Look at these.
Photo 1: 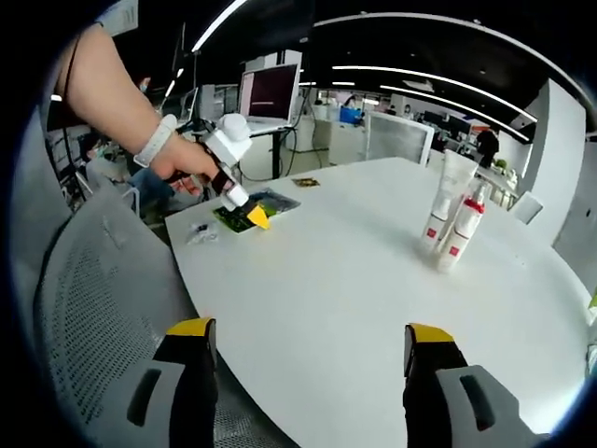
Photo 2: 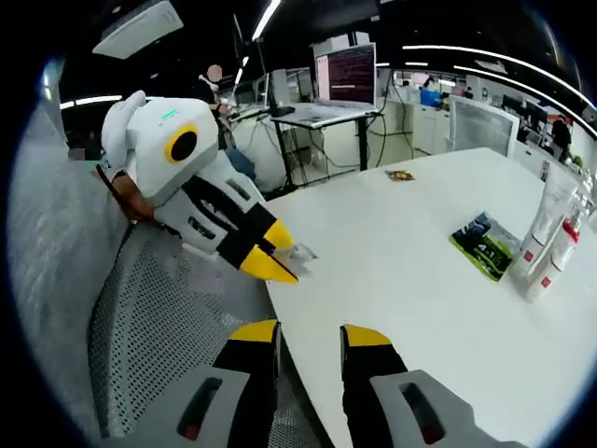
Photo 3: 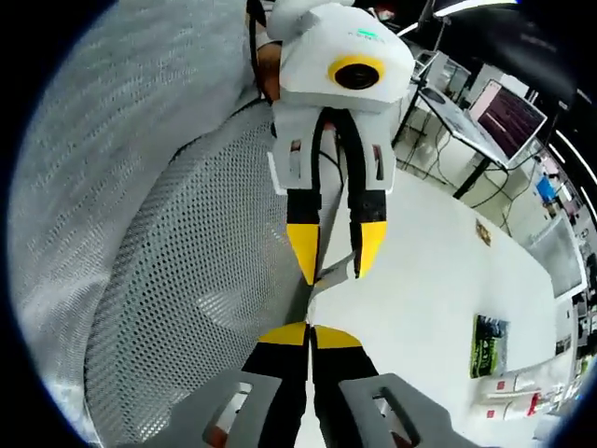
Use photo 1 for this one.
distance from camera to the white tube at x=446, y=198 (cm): 25.0
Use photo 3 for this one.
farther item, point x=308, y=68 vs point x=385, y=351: point x=385, y=351
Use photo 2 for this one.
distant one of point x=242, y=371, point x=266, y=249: point x=266, y=249
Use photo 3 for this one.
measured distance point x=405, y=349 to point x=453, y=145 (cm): 181.4
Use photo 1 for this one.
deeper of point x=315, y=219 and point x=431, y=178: point x=431, y=178
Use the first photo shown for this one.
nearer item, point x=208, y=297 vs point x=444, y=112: point x=208, y=297
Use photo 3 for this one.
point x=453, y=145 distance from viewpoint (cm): 126.5
